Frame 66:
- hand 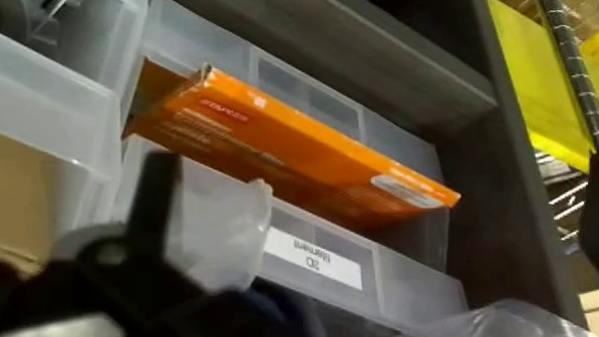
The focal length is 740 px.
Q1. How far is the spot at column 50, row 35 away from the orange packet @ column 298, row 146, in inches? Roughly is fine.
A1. 7 in

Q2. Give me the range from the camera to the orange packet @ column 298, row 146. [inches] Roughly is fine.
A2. 20 in

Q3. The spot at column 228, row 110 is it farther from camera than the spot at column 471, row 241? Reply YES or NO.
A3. NO

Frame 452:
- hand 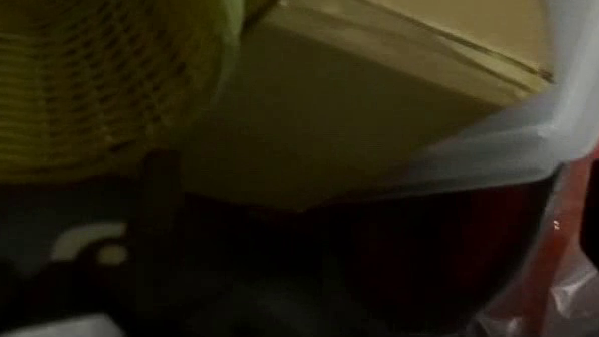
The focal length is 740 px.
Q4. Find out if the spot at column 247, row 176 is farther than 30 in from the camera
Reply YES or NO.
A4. NO

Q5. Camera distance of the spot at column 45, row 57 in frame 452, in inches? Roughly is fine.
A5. 12 in

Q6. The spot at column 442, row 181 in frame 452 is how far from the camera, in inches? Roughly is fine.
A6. 12 in

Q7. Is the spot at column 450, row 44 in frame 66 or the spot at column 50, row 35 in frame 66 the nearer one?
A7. The spot at column 50, row 35 in frame 66

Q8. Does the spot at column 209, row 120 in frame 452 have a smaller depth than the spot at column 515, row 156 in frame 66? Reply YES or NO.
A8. YES

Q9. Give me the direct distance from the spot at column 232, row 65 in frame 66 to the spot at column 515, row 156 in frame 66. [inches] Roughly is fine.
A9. 9 in

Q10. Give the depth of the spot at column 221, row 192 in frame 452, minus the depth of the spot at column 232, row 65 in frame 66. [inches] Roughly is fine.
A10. -6 in

